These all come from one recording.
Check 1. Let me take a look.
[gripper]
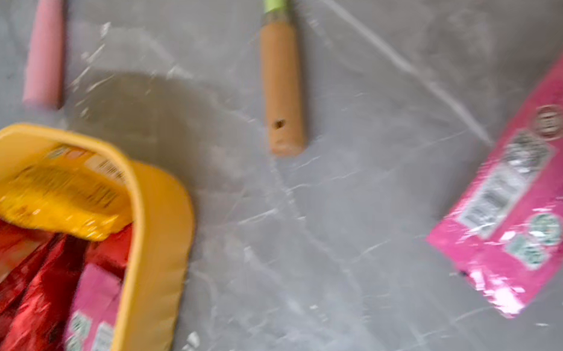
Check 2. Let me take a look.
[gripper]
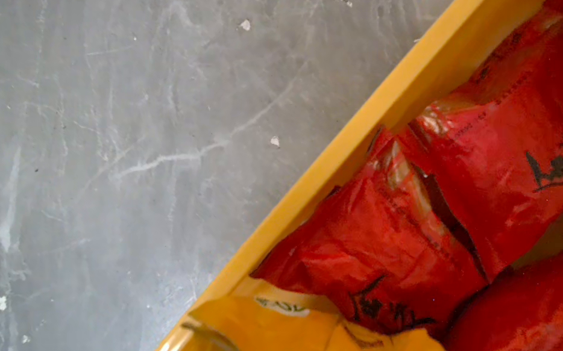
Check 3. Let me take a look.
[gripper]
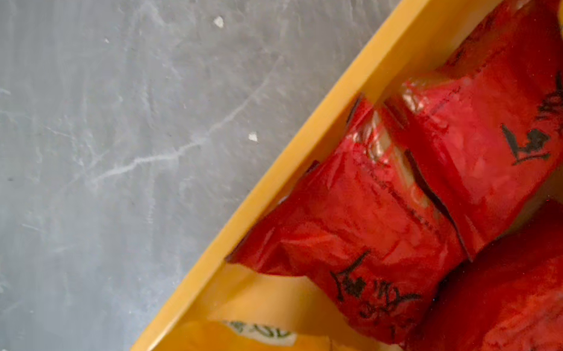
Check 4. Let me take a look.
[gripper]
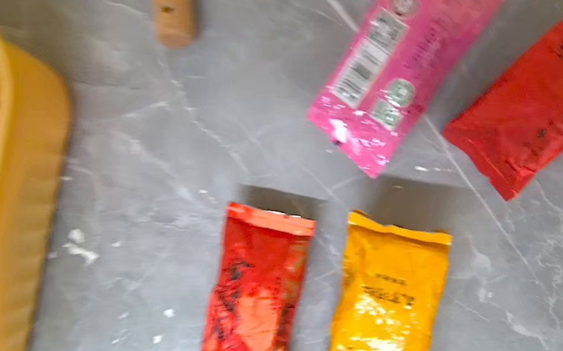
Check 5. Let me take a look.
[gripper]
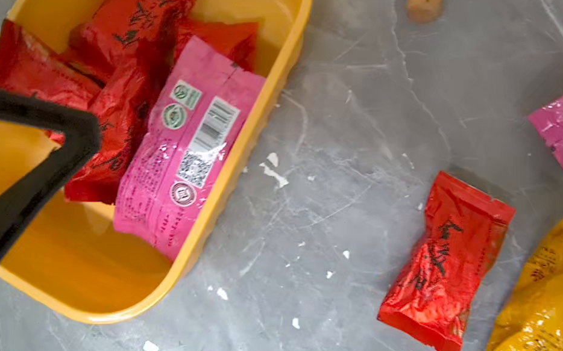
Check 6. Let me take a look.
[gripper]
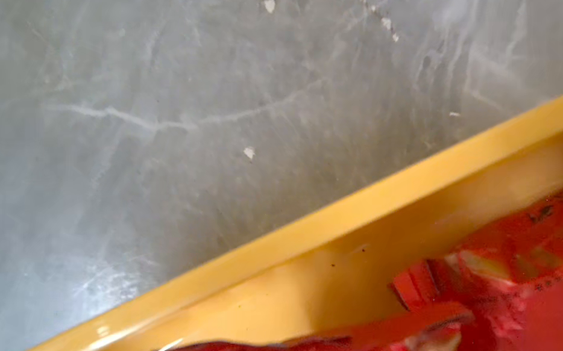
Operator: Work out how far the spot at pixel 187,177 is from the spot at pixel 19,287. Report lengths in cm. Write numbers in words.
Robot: seven centimetres
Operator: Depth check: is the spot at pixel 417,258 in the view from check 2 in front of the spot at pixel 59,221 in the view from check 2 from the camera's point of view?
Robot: yes
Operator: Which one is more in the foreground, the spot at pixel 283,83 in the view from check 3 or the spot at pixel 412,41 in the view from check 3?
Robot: the spot at pixel 412,41 in the view from check 3
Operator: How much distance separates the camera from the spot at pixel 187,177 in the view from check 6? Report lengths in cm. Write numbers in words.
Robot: fourteen centimetres
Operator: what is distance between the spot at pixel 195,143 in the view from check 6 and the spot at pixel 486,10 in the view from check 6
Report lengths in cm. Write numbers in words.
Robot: eleven centimetres
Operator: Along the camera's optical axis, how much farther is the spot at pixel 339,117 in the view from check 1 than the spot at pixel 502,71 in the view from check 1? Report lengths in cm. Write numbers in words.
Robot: four centimetres
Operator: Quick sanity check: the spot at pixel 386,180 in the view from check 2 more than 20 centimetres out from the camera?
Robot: no
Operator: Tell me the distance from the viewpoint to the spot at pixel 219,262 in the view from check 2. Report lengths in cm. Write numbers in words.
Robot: eighteen centimetres
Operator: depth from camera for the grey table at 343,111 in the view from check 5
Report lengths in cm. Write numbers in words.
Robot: twenty-nine centimetres
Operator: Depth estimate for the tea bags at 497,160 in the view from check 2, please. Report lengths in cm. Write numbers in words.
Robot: twelve centimetres
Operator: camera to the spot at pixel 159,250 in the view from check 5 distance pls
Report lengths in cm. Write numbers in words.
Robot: twenty-eight centimetres
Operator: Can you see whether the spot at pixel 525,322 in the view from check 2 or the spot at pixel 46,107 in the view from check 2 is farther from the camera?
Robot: the spot at pixel 46,107 in the view from check 2
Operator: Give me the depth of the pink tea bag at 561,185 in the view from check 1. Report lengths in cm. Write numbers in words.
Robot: seventeen centimetres
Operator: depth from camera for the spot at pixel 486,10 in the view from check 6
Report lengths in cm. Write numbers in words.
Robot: fourteen centimetres
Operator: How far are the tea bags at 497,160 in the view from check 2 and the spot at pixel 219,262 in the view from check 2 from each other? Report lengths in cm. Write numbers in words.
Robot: twelve centimetres
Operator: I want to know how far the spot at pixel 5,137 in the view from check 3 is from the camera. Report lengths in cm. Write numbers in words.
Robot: nineteen centimetres
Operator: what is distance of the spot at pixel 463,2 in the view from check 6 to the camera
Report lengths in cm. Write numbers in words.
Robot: fourteen centimetres
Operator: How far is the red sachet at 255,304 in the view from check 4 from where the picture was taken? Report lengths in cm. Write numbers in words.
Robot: twenty-three centimetres
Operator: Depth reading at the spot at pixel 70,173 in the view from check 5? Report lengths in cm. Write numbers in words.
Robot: sixteen centimetres
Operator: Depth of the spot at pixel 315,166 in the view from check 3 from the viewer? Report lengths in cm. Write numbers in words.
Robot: eleven centimetres
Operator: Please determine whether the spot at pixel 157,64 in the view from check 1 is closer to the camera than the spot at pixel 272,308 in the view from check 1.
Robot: no
